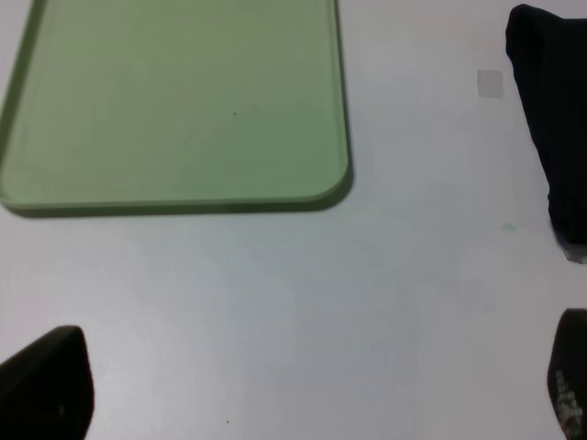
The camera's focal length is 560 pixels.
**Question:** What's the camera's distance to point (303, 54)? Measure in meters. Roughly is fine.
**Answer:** 0.46 meters

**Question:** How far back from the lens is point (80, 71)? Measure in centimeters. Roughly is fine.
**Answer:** 45 centimeters

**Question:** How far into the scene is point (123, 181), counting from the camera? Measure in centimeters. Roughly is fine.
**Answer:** 40 centimeters

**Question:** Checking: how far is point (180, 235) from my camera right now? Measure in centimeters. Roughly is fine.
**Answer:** 38 centimeters

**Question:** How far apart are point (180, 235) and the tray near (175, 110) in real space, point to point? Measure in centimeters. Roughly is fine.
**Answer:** 11 centimeters

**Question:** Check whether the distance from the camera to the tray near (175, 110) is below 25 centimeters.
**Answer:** Nope

